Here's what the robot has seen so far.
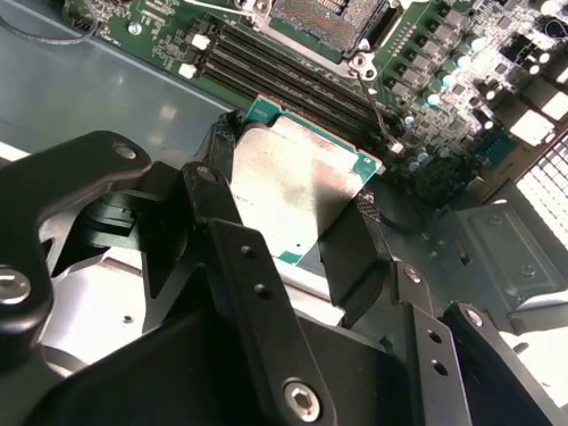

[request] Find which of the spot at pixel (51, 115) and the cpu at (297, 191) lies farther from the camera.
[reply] The spot at pixel (51, 115)
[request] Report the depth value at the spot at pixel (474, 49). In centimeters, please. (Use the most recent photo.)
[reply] 28.5 centimeters
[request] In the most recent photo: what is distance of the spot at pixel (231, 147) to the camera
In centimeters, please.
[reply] 13.1 centimeters
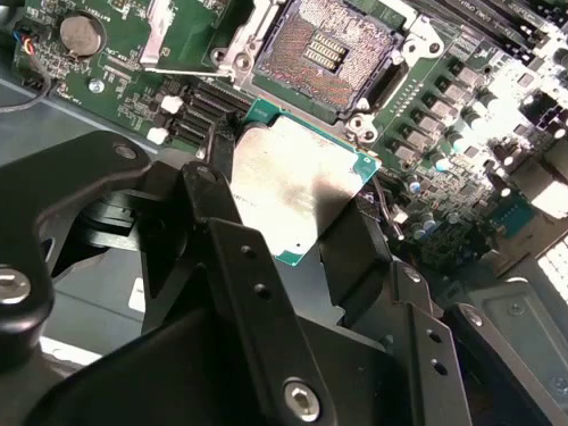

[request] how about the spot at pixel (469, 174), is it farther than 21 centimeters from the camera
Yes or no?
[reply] Yes
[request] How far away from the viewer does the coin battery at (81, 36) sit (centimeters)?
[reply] 21.6 centimeters
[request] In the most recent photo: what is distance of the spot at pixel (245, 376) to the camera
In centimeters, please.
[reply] 6.6 centimeters
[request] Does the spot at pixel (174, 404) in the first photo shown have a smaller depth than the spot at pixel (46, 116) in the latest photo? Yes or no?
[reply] Yes
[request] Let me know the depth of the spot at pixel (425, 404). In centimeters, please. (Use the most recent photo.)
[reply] 7.9 centimeters
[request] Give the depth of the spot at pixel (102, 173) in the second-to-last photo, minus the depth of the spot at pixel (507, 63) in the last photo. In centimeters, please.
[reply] -14.5 centimeters
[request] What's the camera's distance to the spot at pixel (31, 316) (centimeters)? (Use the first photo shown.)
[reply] 5.9 centimeters
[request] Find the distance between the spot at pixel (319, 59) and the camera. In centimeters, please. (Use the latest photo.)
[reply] 23.0 centimeters
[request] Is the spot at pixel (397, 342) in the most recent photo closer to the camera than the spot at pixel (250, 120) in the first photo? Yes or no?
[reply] Yes
